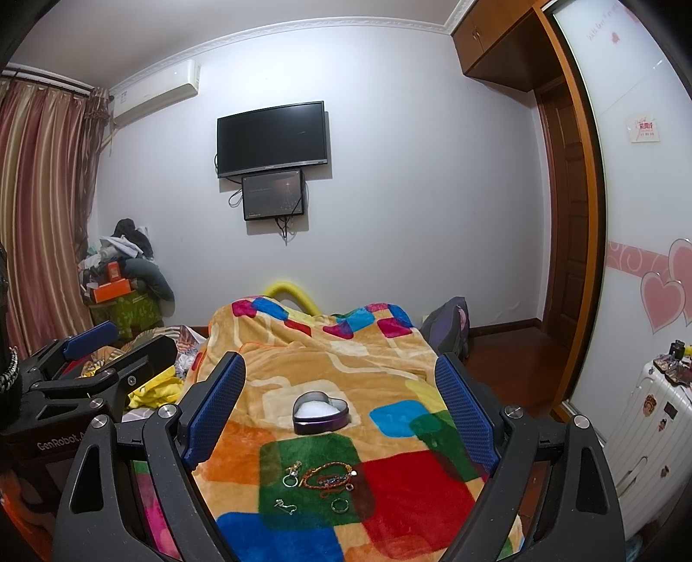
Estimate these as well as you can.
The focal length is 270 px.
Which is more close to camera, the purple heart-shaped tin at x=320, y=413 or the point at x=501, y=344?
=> The purple heart-shaped tin at x=320, y=413.
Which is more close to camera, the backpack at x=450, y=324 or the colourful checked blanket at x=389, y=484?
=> The colourful checked blanket.
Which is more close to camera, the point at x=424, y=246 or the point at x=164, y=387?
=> The point at x=164, y=387.
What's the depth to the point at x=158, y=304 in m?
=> 1.74 m.
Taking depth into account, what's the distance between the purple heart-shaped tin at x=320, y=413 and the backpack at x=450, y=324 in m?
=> 1.30 m.
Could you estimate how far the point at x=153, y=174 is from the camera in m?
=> 1.55 m.
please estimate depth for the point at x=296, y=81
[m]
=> 1.41 m.
